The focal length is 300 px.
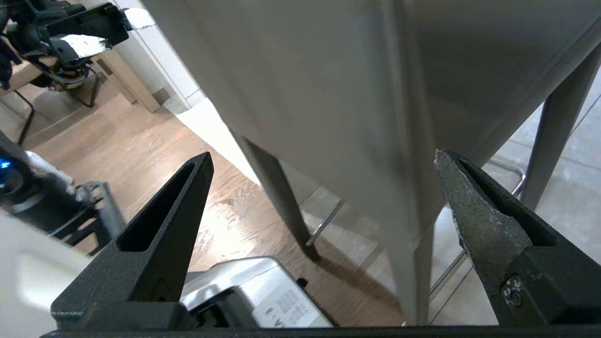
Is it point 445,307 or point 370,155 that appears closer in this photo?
point 370,155

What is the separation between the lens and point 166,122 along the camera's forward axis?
165.4 cm

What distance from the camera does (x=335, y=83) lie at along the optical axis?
0.598 feet

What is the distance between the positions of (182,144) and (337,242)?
3.118 ft

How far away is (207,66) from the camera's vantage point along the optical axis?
34.1 cm

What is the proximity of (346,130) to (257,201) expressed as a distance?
899 millimetres

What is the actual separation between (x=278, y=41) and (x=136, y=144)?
167.1 centimetres

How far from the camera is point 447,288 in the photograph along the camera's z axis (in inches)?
28.74

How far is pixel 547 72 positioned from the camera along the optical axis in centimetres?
31.6

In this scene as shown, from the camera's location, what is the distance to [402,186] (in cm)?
22.8

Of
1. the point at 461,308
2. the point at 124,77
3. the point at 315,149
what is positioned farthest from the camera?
the point at 124,77

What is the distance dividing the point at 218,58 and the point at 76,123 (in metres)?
2.332

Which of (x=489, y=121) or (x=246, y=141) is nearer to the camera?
(x=489, y=121)

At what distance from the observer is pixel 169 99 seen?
1.822m

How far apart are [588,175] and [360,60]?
977mm

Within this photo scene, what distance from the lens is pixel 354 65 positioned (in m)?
0.159

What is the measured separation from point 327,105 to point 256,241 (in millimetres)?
829

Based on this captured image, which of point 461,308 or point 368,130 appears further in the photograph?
point 461,308

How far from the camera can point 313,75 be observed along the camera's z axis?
0.635ft

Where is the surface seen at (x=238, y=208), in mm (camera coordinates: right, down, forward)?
(-227, 134, 1090)

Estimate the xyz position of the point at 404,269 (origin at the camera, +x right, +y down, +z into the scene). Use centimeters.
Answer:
(12.2, 11.6, 35.7)

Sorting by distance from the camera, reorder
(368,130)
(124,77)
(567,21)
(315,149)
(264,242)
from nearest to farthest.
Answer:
(368,130)
(315,149)
(567,21)
(264,242)
(124,77)

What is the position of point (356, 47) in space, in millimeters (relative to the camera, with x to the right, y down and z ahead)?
(26, -60, 147)
